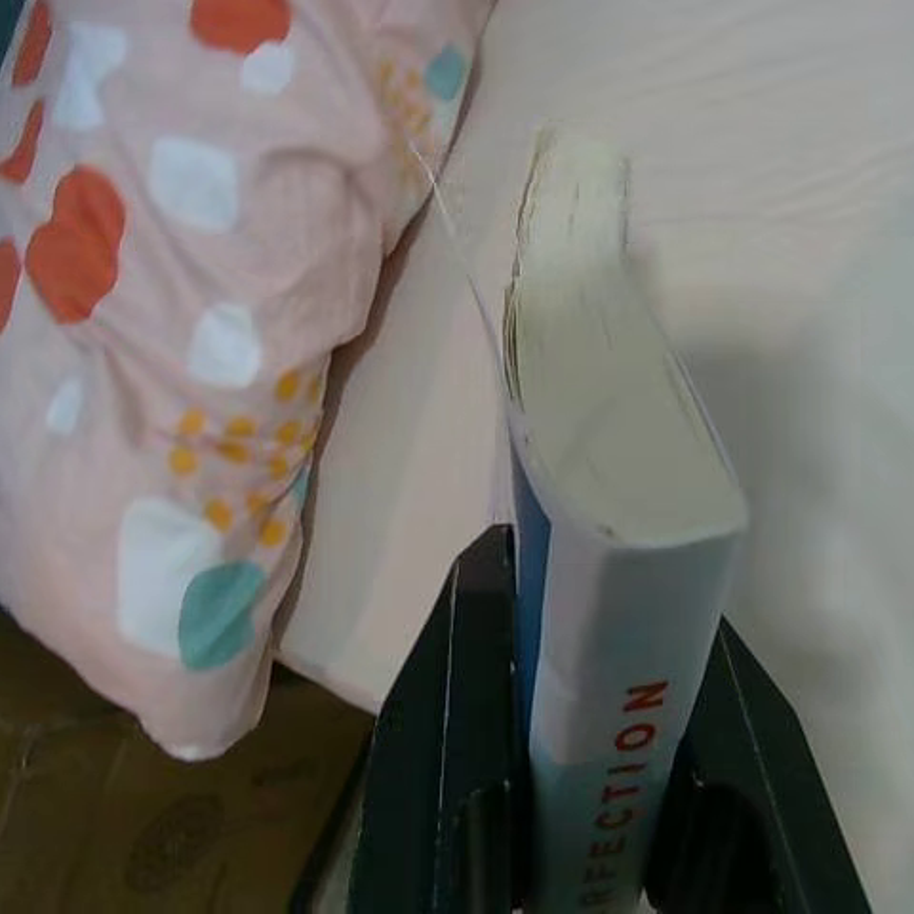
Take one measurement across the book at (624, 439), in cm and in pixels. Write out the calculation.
True size ≈ 8.1 cm
Opposite edges: (612, 148), (644, 865)
Size in pixels = √((644 − 612)² + (865 − 148)²) = 718 px
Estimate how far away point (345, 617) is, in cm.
37.1
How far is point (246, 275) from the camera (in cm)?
34.1
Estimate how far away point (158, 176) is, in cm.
34.1
